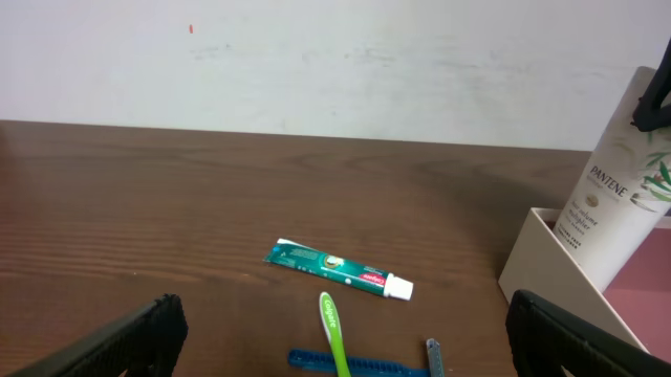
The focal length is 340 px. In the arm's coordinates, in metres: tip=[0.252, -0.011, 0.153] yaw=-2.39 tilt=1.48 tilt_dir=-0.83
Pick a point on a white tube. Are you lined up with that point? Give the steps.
White tube: at (619, 204)
Where the gripper would land, going straight down: below the picture
Offset right in the picture ≈ 0.190 m
Offset up in the picture ≈ 0.121 m
Picture right, in the arm's axes = (cos(yaw), sin(yaw)) = (cos(-2.39), sin(-2.39)) = (-0.731, -0.683)
Picture up, in the arm's axes = (-sin(yaw), cos(yaw)) = (0.683, -0.731)
Move = offset right × picture right + offset up × picture up = 0.190 × (-0.731, -0.683) + 0.121 × (0.683, -0.731) = (-0.056, -0.218) m
Goal = tip + move = (0.252, -0.011) + (-0.056, -0.218) = (0.196, -0.229) m
Length of the move = √((-0.056)² + (-0.218)²) = 0.225 m
Lined up (within 0.02 m)? 0.225 ≥ 0.02, so no
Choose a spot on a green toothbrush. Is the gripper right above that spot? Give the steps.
Green toothbrush: at (327, 305)
Where the gripper would land, going straight down: below the picture
Offset right in the picture ≈ 0.006 m
Offset up in the picture ≈ 0.126 m
Picture right, in the arm's axes = (cos(yaw), sin(yaw)) = (cos(-2.39), sin(-2.39)) = (-0.731, -0.683)
Picture up, in the arm's axes = (-sin(yaw), cos(yaw)) = (0.683, -0.731)
Move = offset right × picture right + offset up × picture up = 0.006 × (-0.731, -0.683) + 0.126 × (0.683, -0.731) = (0.082, -0.096) m
Goal = tip + move = (0.252, -0.011) + (0.082, -0.096) = (0.334, -0.107) m
Length of the move = √(0.082² + (-0.096)²) = 0.126 m
Lined up (within 0.02 m)? 0.126 ≥ 0.02, so no
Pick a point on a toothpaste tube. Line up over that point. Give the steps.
Toothpaste tube: at (291, 256)
Where the gripper would land, going straight down: below the picture
Offset right in the picture ≈ -0.031 m
Offset up in the picture ≈ 0.188 m
Picture right, in the arm's axes = (cos(yaw), sin(yaw)) = (cos(-2.39), sin(-2.39)) = (-0.731, -0.683)
Picture up, in the arm's axes = (-sin(yaw), cos(yaw)) = (0.683, -0.731)
Move = offset right × picture right + offset up × picture up = -0.031 × (-0.731, -0.683) + 0.188 × (0.683, -0.731) = (0.151, -0.116) m
Goal = tip + move = (0.252, -0.011) + (0.151, -0.116) = (0.403, -0.127) m
Length of the move = √(0.151² + (-0.116)²) = 0.190 m
Lined up before moving (within 0.02 m)? 0.190 ≥ 0.02, so no
